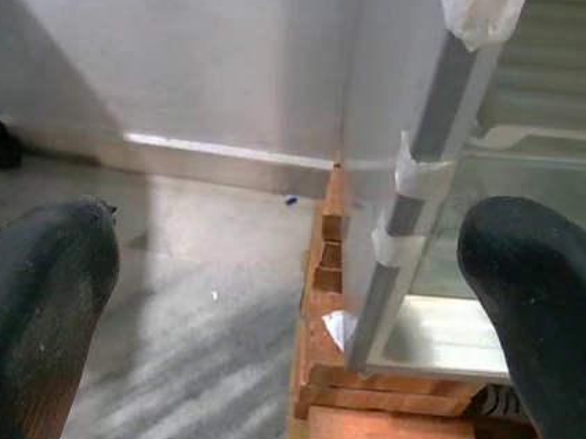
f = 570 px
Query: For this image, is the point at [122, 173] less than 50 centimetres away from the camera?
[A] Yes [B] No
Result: [B]
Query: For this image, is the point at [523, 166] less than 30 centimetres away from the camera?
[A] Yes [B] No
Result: [B]
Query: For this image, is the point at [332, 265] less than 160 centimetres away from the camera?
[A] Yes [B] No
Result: [A]
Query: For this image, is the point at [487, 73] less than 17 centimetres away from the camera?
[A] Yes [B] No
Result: [B]
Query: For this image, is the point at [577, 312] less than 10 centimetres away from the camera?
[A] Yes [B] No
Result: [A]
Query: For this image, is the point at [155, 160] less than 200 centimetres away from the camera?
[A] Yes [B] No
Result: [A]
